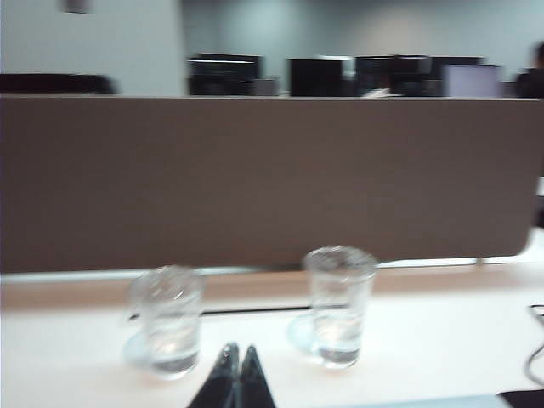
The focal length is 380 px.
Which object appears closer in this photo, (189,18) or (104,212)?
(104,212)

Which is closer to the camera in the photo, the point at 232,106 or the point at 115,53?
the point at 232,106

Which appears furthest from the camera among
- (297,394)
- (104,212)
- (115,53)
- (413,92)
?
(413,92)

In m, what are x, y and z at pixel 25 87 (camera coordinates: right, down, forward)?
(-0.628, -0.290, 0.959)

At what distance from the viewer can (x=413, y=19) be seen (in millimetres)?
4126

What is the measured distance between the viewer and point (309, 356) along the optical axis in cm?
54.5

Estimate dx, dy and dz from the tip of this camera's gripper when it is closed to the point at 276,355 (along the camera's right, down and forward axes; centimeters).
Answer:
(0.6, 17.5, 45.2)

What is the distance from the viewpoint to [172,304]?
1.511ft

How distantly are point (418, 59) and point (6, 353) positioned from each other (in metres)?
3.44

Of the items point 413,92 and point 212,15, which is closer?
point 413,92

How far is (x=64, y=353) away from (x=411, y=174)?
63.9 centimetres

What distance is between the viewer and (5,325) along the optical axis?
23.82 inches

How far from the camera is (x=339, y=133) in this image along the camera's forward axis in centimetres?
68.1

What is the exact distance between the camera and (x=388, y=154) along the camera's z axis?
0.70m

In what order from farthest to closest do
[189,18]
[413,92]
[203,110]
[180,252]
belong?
[189,18] → [413,92] → [180,252] → [203,110]

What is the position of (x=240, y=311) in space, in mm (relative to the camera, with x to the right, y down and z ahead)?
(-64, 179, 649)

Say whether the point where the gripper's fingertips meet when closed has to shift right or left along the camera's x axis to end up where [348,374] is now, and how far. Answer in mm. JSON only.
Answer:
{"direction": "right", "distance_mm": 102}

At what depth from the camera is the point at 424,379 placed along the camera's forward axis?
0.51 meters

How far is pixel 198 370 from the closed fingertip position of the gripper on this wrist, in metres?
0.47

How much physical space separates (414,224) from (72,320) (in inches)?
24.86

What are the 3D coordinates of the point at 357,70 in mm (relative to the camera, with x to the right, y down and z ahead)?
(818, -1405, 4052)

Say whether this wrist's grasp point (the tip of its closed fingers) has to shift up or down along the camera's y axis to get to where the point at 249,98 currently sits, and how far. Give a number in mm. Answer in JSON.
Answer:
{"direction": "up", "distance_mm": 217}

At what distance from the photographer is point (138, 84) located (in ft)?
7.59

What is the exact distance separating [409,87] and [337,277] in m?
2.86

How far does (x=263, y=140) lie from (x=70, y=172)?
1.092ft

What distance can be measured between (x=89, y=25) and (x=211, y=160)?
1962 mm

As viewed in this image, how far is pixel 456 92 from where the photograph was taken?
2.86 m
